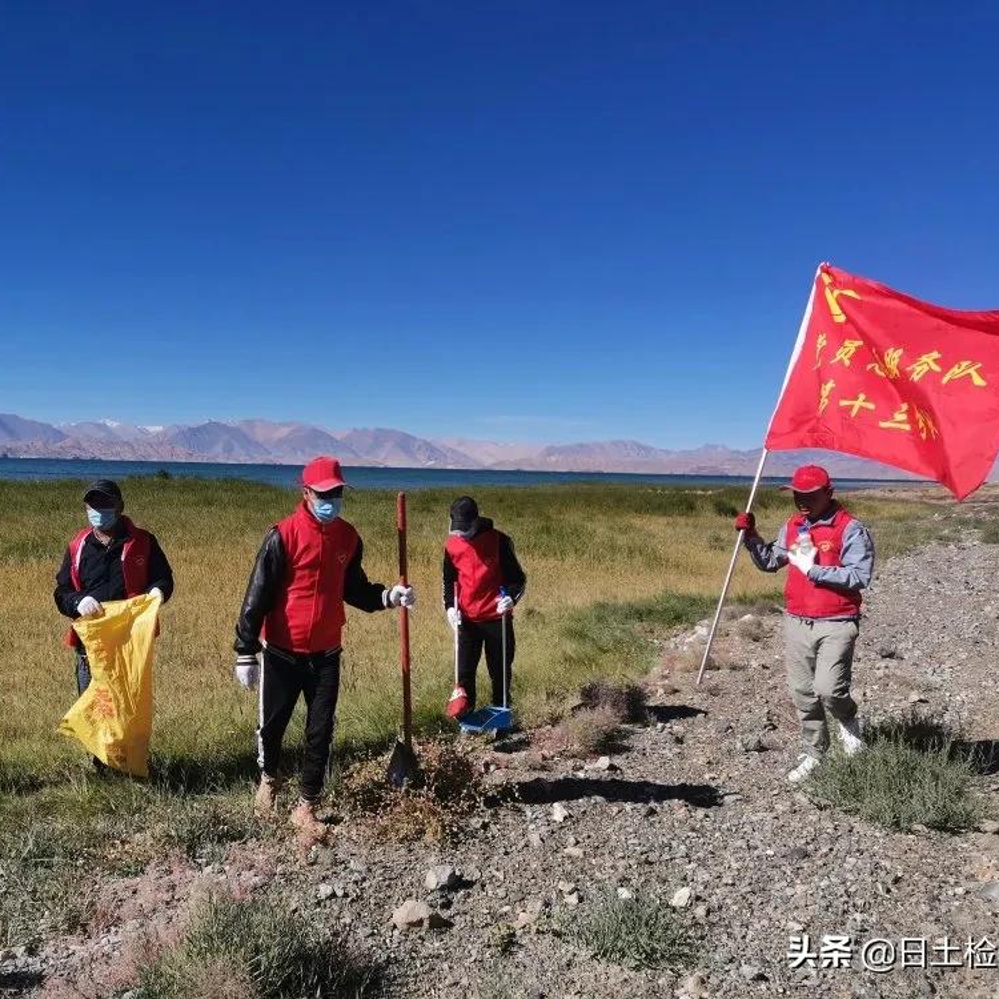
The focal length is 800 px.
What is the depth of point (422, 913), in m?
3.959
